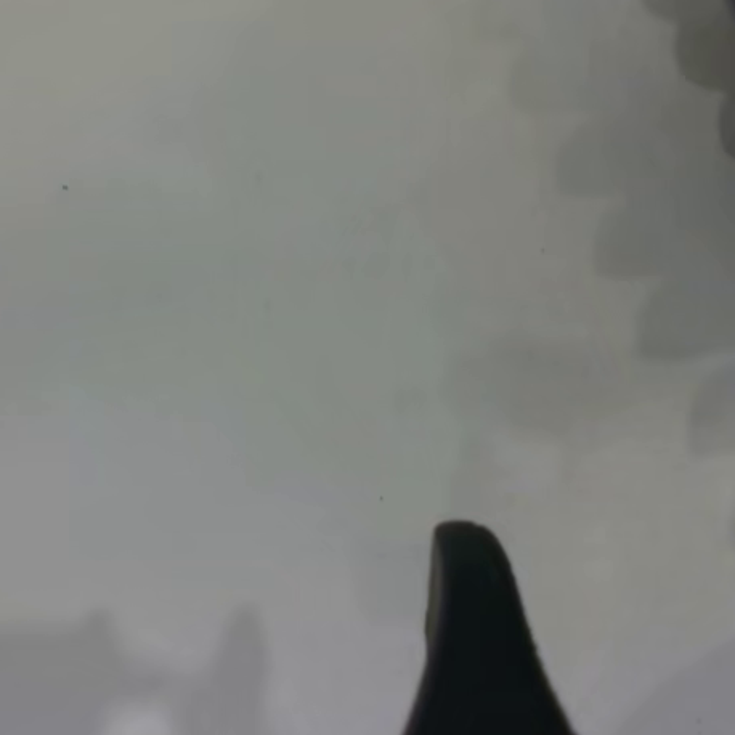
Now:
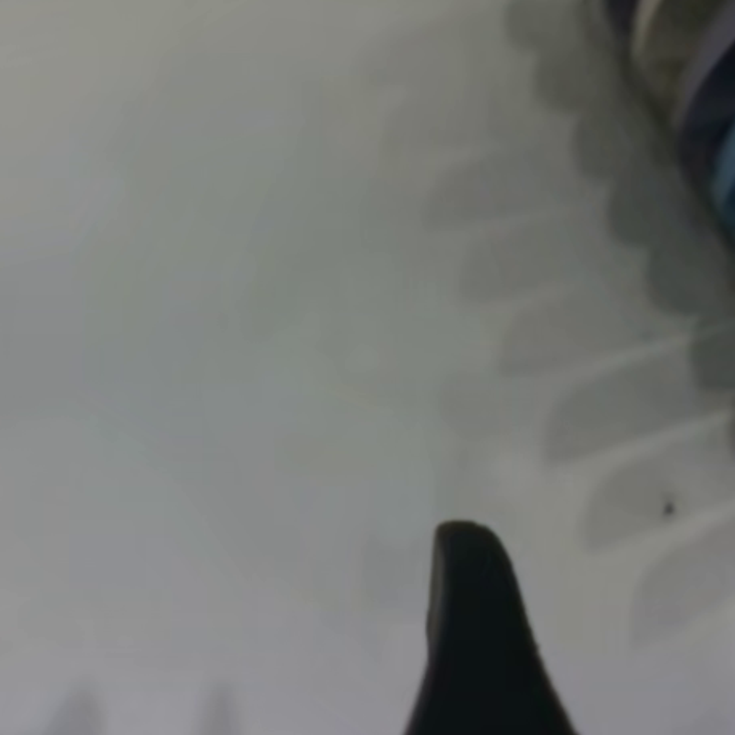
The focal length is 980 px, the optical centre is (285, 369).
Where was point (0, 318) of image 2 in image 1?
[110, 223]
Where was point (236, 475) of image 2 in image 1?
[342, 424]
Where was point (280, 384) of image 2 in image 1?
[397, 332]
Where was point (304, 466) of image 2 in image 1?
[414, 423]
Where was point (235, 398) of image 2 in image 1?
[348, 341]
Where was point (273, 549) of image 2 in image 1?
[373, 508]
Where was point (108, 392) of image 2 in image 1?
[215, 317]
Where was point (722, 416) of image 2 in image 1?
out of view
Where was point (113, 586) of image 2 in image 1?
[201, 525]
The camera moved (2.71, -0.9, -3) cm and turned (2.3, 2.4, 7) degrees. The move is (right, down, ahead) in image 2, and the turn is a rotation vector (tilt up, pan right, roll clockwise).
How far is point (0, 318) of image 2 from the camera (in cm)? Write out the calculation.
Same point in image 1: (110, 223)
Lens distortion: small
Corrected for the turn = (110, 223) rotated by (-2.3, -2.4, -7) degrees = (54, 287)
Parallax in x = 54 - 0 = 54 px
Pixels from centre = 54 - 285 = -231 px
Depth = (focal length * move right - pixels from centre * move ahead) / parallax = (980 * 2.71 - (-231) * (-3)) / 54 = (2655.8 - 693) / 54 = 1962.8 / 54 = 36.3 cm
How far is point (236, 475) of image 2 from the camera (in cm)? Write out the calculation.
Same point in image 1: (342, 424)
Lens distortion: small
Corrected for the turn = (342, 424) rotated by (-2.3, -2.4, -7) degrees = (310, 458)
Parallax in x = 310 - 236 = 74 px
Pixels from centre = 310 - 285 = 25 px
Depth = (focal length * move right - pixels from centre * move ahead) / parallax = (980 * 2.71 - 25 * (-3)) / 74 = (2655.8 - (-75)) / 74 = 2730.8 / 74 = 36.9 cm
